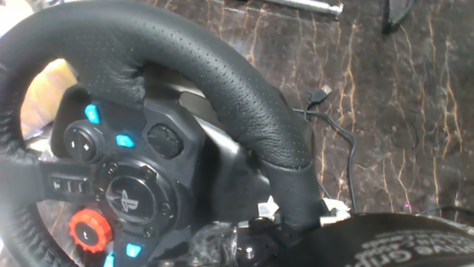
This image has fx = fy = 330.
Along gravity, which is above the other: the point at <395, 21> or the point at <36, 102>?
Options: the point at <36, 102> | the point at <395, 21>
the point at <36, 102>
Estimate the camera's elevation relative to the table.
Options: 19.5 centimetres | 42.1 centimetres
42.1 centimetres
